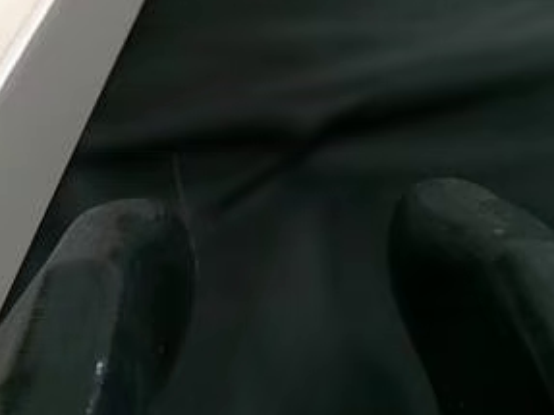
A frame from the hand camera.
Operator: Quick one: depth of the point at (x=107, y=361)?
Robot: roughly 6.3 cm
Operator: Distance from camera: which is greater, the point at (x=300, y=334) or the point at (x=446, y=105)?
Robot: the point at (x=446, y=105)
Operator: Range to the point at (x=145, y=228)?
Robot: roughly 8.5 cm
